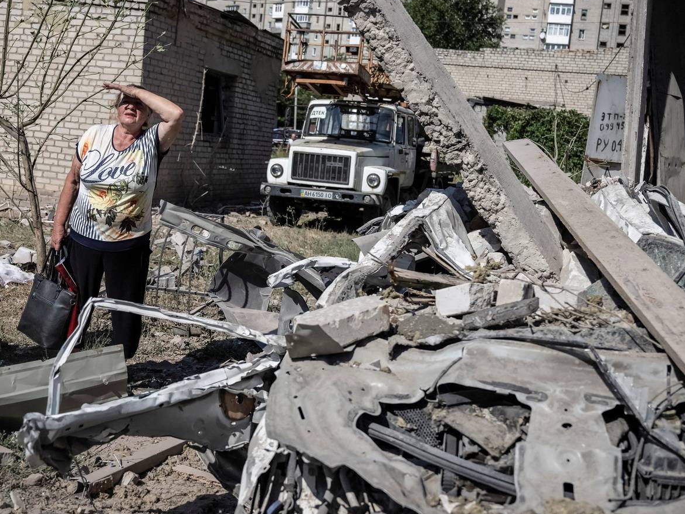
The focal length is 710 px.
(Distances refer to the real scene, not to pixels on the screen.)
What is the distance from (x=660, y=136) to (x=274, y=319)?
8342 millimetres

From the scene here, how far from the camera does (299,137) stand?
12360 millimetres

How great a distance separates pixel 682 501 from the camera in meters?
1.99

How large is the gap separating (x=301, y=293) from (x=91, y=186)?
4.30ft

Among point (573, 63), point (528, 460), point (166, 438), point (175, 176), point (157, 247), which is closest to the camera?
point (528, 460)

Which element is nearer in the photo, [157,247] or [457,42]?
[157,247]

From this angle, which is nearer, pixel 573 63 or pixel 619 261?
pixel 619 261

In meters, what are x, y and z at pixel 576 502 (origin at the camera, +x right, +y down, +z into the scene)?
(0.63, 0.66, 1.96)

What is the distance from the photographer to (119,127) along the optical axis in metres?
3.96

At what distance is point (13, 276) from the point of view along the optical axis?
6.37 meters

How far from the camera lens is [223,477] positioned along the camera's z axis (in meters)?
2.73

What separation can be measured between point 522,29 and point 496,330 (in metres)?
72.9

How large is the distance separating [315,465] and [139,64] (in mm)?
8538

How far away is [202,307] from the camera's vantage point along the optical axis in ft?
14.9

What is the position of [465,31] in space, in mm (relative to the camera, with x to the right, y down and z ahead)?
(6136, -11211, 35019)

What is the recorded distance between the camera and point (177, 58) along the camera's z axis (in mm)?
10631

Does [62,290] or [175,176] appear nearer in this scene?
[62,290]

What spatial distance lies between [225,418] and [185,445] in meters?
1.50

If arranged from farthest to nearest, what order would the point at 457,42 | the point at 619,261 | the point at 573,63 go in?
the point at 457,42 > the point at 573,63 > the point at 619,261

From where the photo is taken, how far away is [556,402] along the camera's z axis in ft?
7.34

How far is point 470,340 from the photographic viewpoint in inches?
100

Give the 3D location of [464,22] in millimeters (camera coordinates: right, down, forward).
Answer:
(6077, -11678, 34996)

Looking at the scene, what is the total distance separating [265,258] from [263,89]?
10.4 meters
